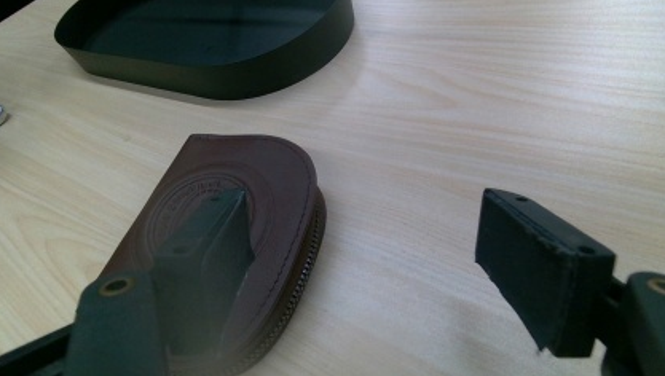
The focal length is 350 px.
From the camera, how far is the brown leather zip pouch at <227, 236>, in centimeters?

8.3cm.

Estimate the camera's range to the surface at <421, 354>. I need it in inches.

Approximately 5.1in.

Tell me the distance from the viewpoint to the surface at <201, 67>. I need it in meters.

About 0.222m from the camera.

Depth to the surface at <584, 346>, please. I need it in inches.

2.8in.

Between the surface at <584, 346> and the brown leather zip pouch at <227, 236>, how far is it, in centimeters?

roughly 8.1cm

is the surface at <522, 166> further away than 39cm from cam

no

